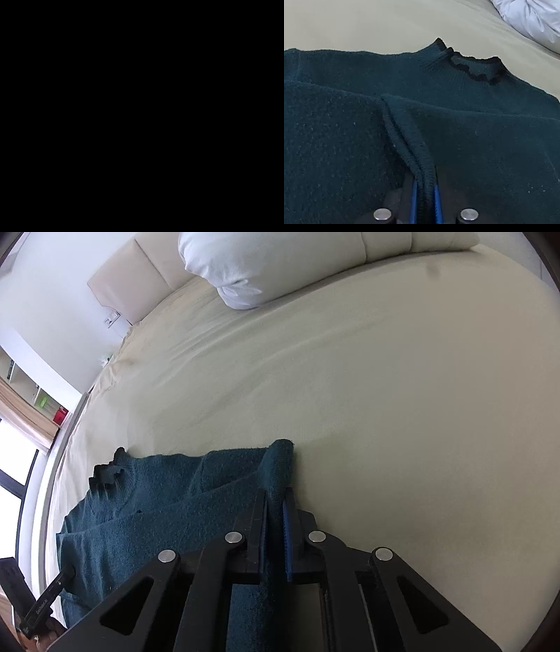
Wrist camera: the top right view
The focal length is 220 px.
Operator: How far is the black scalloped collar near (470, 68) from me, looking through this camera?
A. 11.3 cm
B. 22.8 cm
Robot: B.
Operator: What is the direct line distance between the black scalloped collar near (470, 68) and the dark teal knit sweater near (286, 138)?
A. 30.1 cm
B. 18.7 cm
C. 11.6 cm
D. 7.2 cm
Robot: B.
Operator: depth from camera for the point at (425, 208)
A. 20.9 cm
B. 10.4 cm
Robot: B.
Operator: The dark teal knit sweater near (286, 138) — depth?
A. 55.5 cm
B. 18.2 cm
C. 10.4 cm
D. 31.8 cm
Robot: C.
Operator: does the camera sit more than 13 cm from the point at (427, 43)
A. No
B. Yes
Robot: B.
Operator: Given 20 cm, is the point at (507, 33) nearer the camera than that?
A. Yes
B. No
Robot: B.
